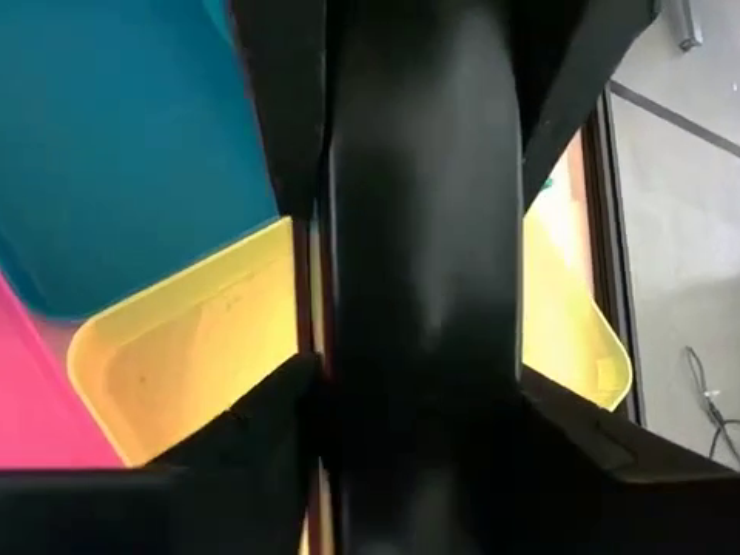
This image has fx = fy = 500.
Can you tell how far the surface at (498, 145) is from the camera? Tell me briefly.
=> The camera is 7.4 cm from the surface at (498, 145).
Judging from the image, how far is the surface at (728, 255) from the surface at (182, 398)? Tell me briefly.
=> I'd say 244.7 cm.
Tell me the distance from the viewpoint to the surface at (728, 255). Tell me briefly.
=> The camera is 211.5 cm from the surface at (728, 255).
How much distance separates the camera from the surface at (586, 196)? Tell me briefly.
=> I'd estimate 43.8 cm.
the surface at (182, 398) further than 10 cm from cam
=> yes
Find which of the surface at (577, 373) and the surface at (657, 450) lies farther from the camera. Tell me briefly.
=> It would be the surface at (577, 373).
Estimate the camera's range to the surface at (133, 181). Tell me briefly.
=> That's 26.3 cm.
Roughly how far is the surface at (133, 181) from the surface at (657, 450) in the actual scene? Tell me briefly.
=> 27.0 cm or so.
